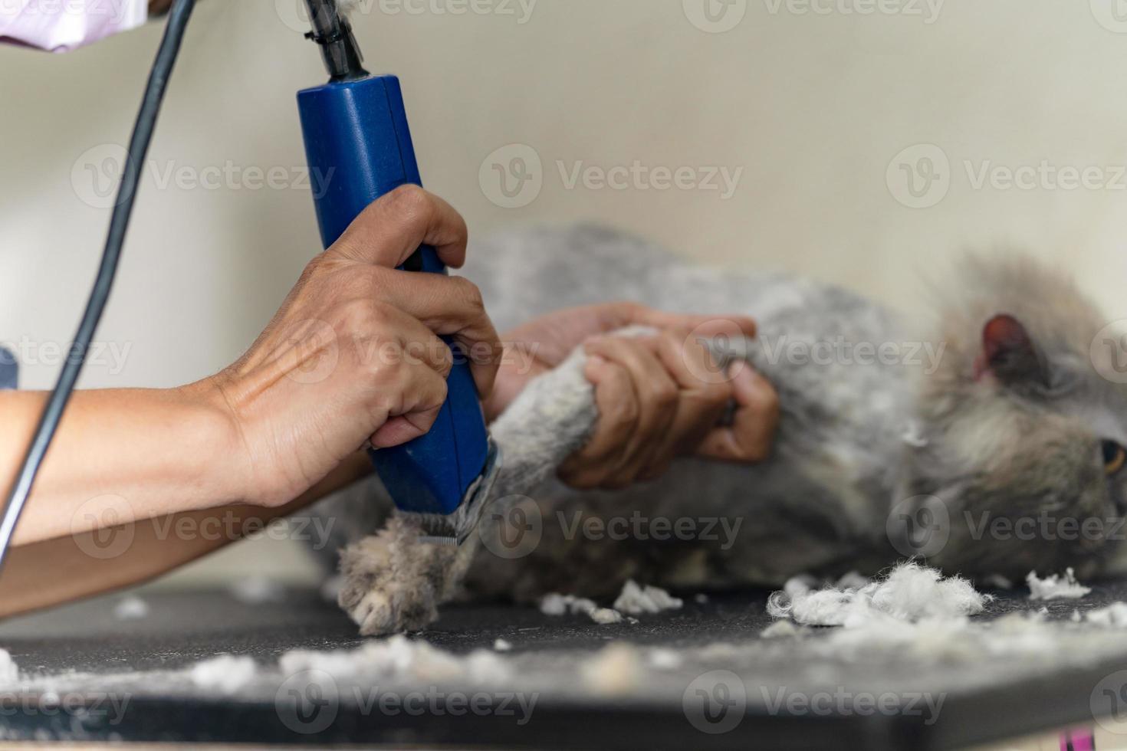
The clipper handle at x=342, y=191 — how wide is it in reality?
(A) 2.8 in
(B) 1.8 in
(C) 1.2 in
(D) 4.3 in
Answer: (B) 1.8 in
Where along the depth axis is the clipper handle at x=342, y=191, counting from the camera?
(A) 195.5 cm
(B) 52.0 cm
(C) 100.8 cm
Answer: (B) 52.0 cm
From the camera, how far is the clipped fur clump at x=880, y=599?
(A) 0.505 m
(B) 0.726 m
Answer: (A) 0.505 m
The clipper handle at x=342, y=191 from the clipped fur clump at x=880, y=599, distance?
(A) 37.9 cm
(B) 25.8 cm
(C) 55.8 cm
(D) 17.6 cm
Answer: (B) 25.8 cm
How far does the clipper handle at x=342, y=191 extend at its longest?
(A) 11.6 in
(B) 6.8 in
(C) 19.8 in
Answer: (B) 6.8 in
